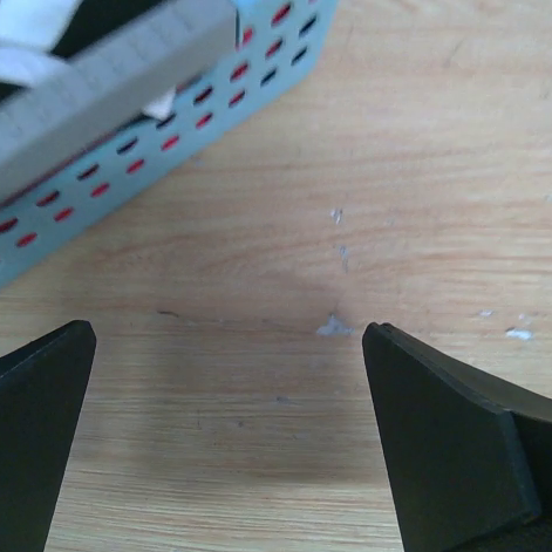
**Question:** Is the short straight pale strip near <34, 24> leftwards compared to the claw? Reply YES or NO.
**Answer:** YES

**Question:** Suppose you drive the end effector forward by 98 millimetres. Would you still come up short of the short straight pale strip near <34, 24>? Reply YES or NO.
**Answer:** NO

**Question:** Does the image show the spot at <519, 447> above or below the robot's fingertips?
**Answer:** below

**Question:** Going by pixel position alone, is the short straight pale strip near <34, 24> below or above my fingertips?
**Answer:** above

